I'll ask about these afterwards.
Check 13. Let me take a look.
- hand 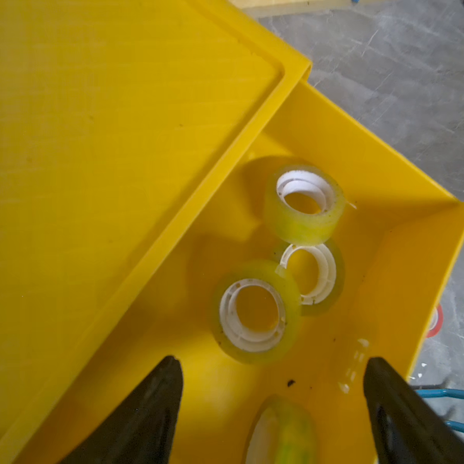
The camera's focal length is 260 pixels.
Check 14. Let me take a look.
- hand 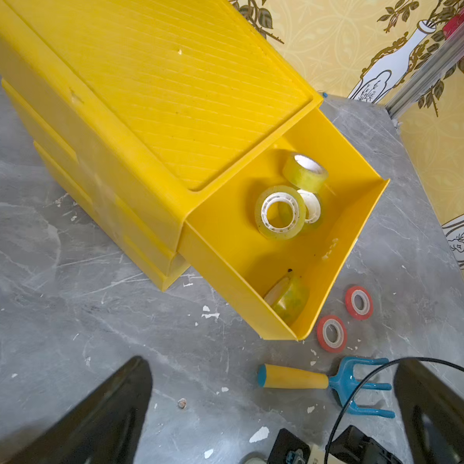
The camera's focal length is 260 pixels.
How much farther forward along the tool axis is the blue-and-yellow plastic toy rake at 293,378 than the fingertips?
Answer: Roughly 160mm
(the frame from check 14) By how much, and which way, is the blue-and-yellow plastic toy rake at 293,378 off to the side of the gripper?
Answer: Right: 32mm
